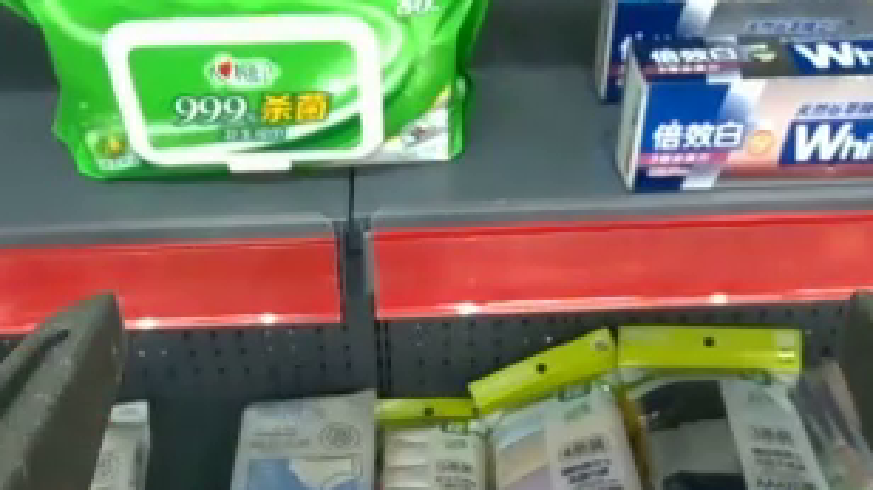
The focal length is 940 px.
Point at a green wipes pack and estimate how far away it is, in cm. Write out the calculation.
Position in the image: (259, 41)
Edges: (51, 56), (478, 28)
Span in the image = sqrt((478 - 51)^2 + (56 - 28)^2) = 428 px
Physical span: about 18.5 cm
Depth = focal length * physical span / span in the image = 940 * 18.5 / 428 = 40.6 cm
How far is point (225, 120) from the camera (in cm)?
41.8
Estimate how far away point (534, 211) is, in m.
0.420
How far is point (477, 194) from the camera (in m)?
0.428
